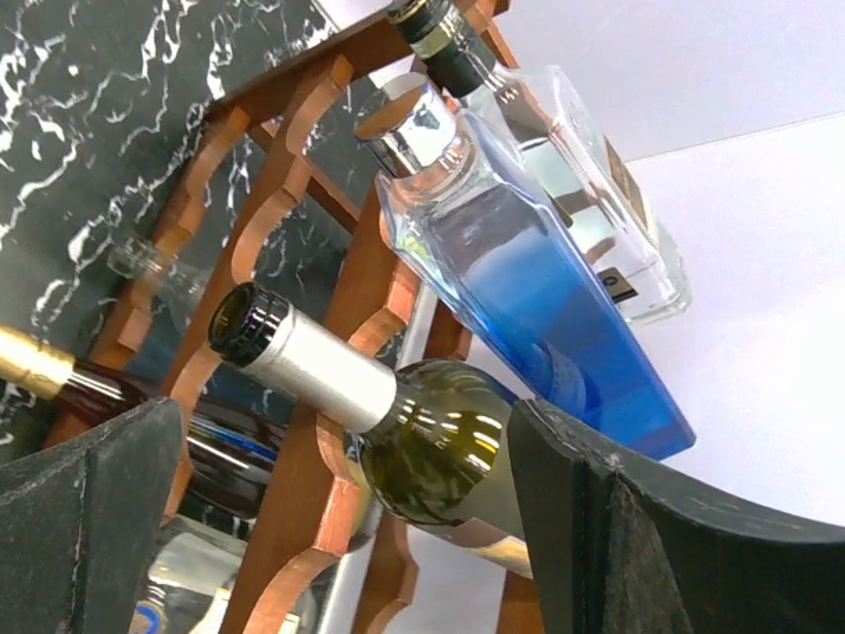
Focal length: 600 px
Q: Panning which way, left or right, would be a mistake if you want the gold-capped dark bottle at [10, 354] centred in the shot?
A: right
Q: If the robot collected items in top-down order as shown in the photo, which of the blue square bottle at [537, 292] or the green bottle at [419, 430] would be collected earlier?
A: the blue square bottle
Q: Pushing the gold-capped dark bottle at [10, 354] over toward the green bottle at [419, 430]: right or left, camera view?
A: right
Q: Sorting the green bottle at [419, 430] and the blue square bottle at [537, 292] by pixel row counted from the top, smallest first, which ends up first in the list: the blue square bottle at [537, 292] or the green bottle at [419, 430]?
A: the blue square bottle
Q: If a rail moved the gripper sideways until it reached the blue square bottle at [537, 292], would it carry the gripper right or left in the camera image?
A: right
